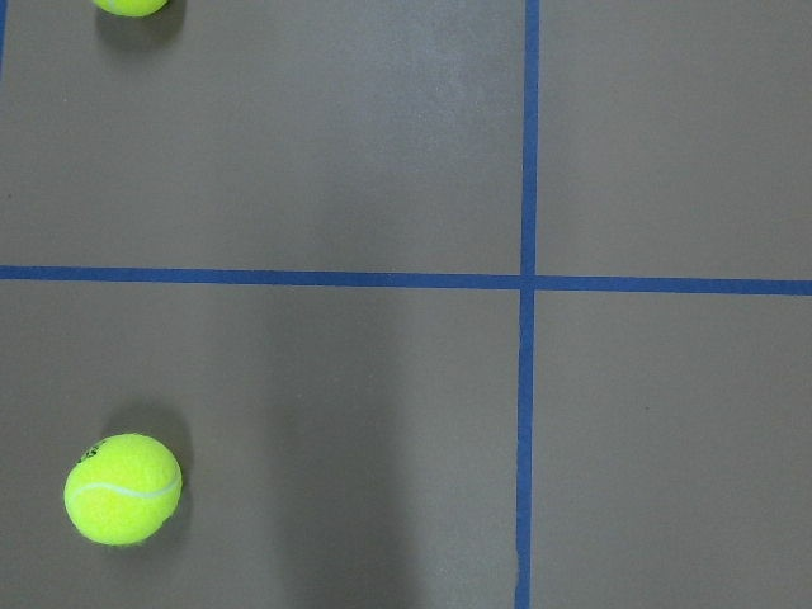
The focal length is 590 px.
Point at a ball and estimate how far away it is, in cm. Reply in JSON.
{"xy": [122, 487], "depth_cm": 35.2}
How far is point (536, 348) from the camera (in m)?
0.406
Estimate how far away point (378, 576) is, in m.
0.403
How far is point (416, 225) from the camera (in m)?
0.416
